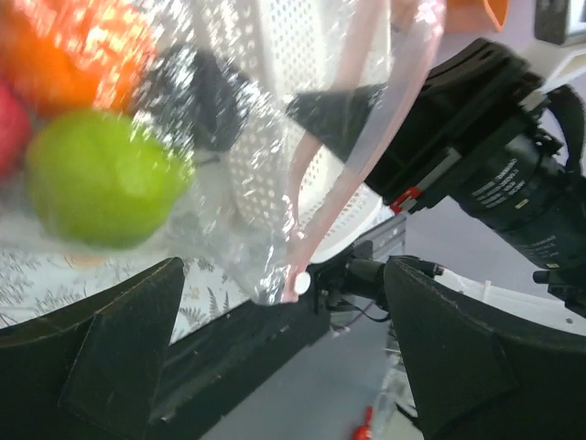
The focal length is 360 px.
Query: Which is nearer to the camera, would you say: the green fruit seen at 101,179 or the small white slider seen at 300,282?
(1) the green fruit (2) the small white slider
Result: (1)
Query: Camera distance of pixel 407,326?
(1) 11.8 cm (2) 7.7 cm
Result: (1)
Query: Quick sanity check: pixel 78,196 more than 30 cm out from the camera?
(1) Yes (2) No
Result: (2)
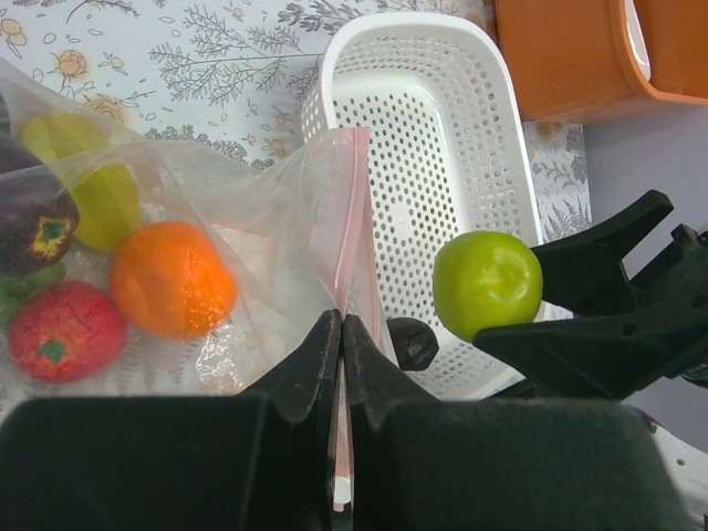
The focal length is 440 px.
Query: Which is nearer to the camera, would you say: pixel 495,91 or the dark plum seen at 31,219?
(1) the dark plum seen at 31,219 (2) pixel 495,91
Result: (1)
Query: Camera distance of pixel 548,256?
(1) 19.6 cm (2) 12.6 cm (3) 30.4 cm (4) 8.1 cm
Result: (3)
Query: Quick sanity check: the red apple seen at 64,330 more than 60 cm out from the camera?
(1) Yes (2) No
Result: (2)
